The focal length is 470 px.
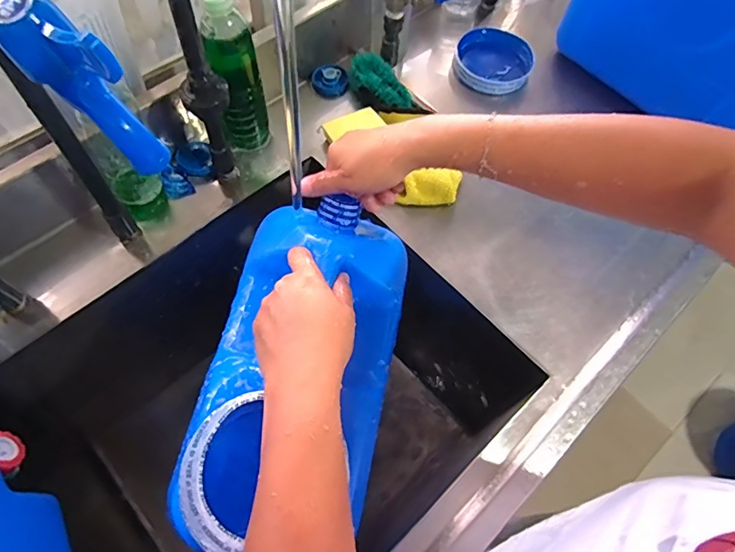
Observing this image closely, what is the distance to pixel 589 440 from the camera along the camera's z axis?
1447mm

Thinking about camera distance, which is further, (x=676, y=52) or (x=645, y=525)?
(x=676, y=52)

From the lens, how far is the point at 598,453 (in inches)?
56.28

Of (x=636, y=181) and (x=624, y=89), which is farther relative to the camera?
(x=624, y=89)

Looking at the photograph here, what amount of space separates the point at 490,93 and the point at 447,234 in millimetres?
261

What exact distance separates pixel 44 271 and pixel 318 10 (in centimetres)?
51.7

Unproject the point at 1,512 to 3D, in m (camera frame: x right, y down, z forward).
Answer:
(-0.277, 0.179, 0.339)

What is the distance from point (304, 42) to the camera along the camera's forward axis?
700 millimetres

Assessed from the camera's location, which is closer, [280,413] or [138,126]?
[138,126]

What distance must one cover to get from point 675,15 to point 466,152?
1.520 ft

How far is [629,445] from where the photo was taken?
4.650ft

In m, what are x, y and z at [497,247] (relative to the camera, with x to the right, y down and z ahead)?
(0.169, -0.037, 0.625)

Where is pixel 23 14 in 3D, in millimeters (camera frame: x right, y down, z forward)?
(-135, -102, 177)

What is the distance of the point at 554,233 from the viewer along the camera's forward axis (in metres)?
0.647

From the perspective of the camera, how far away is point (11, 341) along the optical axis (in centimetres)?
55.8

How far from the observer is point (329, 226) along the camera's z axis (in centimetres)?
43.4

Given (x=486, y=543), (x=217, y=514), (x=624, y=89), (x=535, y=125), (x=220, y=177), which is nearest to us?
(x=217, y=514)

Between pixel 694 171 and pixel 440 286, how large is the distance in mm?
320

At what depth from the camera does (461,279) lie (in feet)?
1.954

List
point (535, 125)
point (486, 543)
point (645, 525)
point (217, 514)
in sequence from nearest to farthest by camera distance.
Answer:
point (645, 525)
point (217, 514)
point (535, 125)
point (486, 543)

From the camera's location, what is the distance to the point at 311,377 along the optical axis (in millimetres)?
326

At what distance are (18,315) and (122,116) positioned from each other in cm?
45.0
